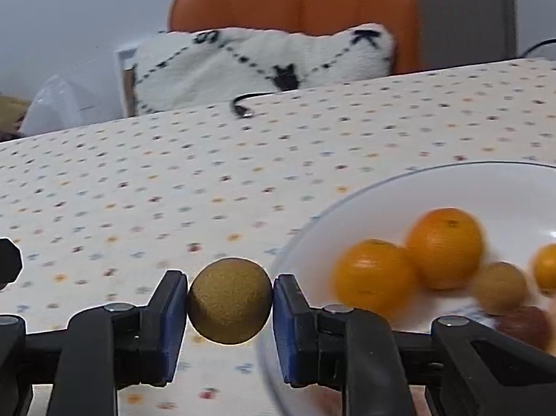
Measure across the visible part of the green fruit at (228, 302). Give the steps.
True span ~ 2.2 cm
Edges: (219, 342), (240, 258)
Apparent span = sqrt((240 - 219)**2 + (342 - 258)**2) = 87 px
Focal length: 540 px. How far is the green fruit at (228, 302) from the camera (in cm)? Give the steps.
Depth = focal length * true span / apparent span = 540 * 2.2 / 87 = 13.7 cm
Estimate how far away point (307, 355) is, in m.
0.095
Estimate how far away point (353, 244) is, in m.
0.263
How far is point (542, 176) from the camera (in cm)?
25.3
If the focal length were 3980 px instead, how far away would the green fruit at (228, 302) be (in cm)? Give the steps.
Depth = focal length * true span / apparent span = 3980 * 2.2 / 87 = 100.6 cm
